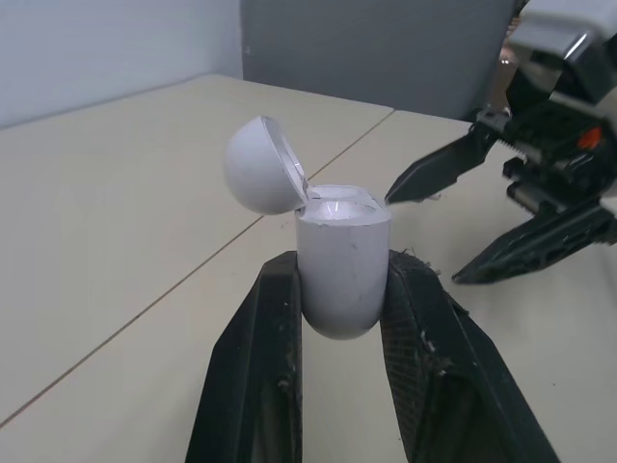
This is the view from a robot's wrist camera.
(1) Is the lid @ <264, 174> small enough across to fit a 0.03 m opening? Answer yes or no.
Solution: Yes.
(2) Looking at this photo, what's the depth of the lid @ <264, 174>? Round it.
Solution: 0.08 m, roughly.
